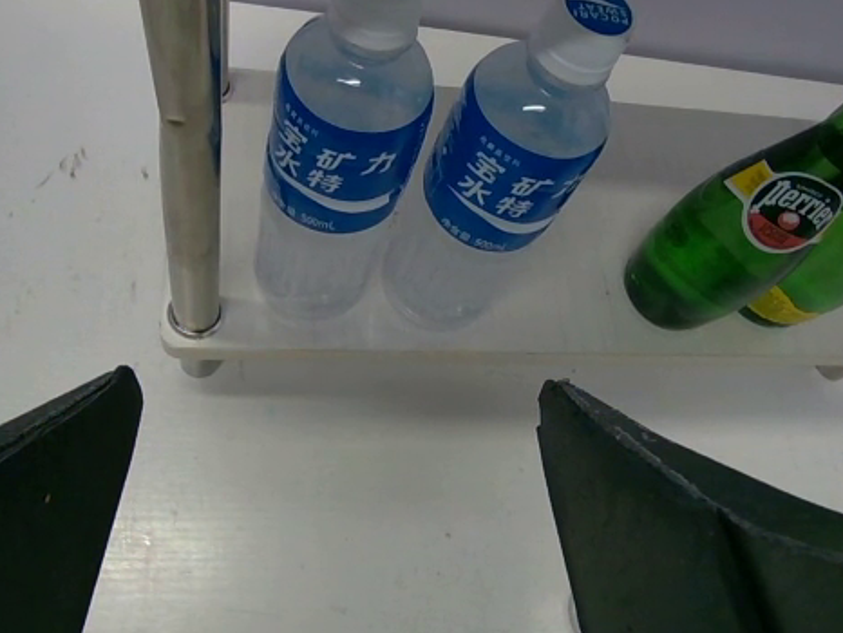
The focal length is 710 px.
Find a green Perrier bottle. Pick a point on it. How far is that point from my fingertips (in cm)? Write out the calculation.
Where the fingertips would meet: pixel (336, 392), depth ≈ 14.9 cm
Green Perrier bottle: pixel (738, 232), depth ≈ 35.4 cm
Forward = object depth - fingertip depth = 35.4 - 14.9 = 20.5 cm
Right of the fingertips ≈ 19.4 cm
Down from the fingertips ≈ -5.6 cm
Straight-line distance = √(forward² + right² + down²) = √(20.5² + 19.4² + (-5.6)²) = 28.8 cm
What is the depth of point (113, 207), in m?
0.48
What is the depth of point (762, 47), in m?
0.64
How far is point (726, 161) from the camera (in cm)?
50.8
